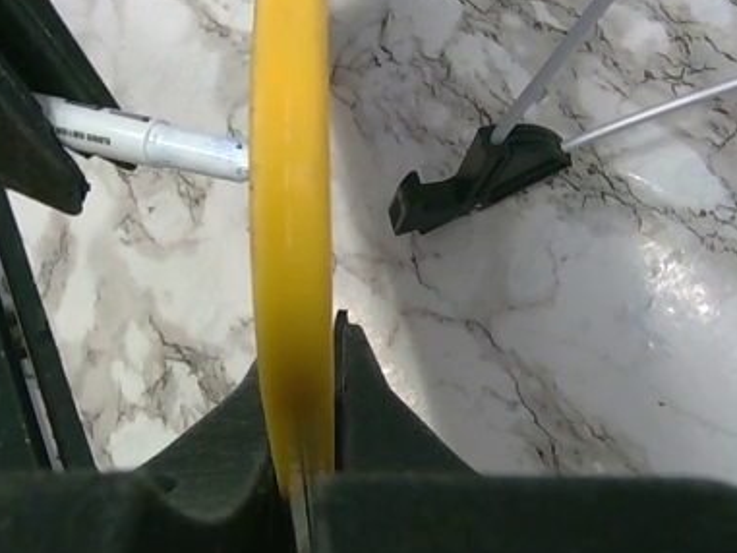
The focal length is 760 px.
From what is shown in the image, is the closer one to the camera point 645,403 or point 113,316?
point 645,403

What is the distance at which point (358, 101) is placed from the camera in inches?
14.12

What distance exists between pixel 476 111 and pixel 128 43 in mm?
230

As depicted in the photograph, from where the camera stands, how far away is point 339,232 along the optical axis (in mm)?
346

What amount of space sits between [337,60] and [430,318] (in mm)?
141

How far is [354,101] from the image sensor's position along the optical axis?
36.0cm

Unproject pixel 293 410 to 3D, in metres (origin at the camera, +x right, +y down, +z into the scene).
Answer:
(-0.007, 0.012, 0.069)

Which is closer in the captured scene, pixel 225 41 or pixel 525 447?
pixel 525 447

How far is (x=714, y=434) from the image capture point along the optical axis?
0.26 metres

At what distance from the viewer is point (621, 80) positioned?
1.000 feet

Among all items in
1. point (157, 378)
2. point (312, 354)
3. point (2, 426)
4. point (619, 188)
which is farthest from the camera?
point (2, 426)

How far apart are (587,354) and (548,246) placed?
0.04 m

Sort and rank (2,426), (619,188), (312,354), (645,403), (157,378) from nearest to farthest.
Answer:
(312,354)
(645,403)
(619,188)
(157,378)
(2,426)

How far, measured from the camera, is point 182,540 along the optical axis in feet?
0.14

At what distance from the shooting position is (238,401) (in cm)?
10.3

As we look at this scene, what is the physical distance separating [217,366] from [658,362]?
19.4cm

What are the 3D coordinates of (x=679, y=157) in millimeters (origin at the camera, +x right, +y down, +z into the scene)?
(118, -45, 288)

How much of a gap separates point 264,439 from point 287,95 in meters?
0.05

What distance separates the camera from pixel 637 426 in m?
0.27

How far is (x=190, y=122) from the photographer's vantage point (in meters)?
0.40

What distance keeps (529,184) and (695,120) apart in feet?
0.22

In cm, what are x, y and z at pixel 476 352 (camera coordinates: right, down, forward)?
(4.3, 3.0, 30.4)
